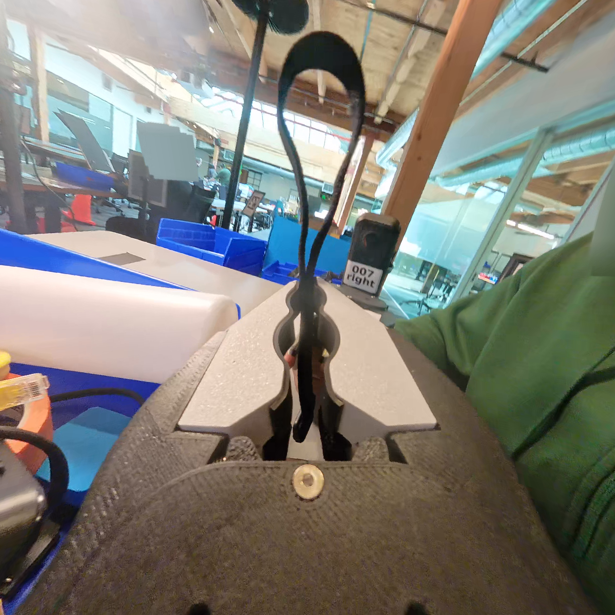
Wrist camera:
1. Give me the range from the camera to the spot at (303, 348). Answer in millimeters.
138 mm
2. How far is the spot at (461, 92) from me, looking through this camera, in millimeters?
1421 mm
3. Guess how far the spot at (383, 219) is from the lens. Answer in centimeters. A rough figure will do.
25 cm
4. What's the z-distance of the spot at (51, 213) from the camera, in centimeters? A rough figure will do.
190 cm
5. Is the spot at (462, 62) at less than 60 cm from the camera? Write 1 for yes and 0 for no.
0
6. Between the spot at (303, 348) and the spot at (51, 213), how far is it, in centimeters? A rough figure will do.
268 cm
